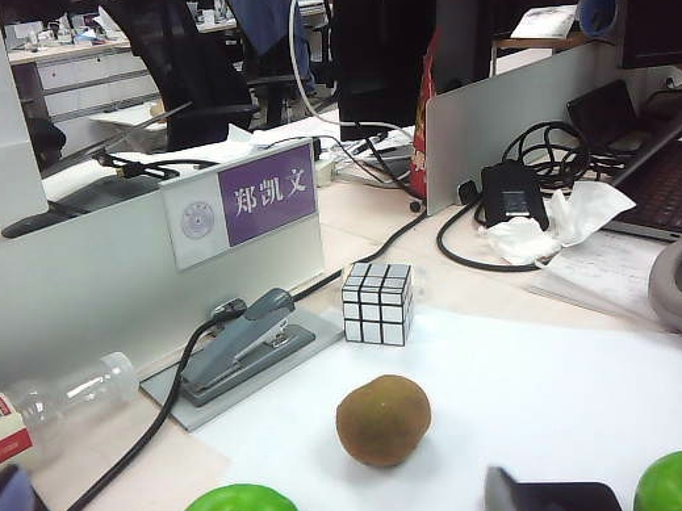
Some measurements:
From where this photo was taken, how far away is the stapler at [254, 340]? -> Looks like 53.3 cm.
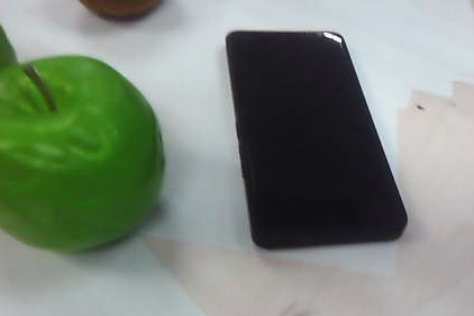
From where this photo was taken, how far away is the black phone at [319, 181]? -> Looks like 26.5 cm.
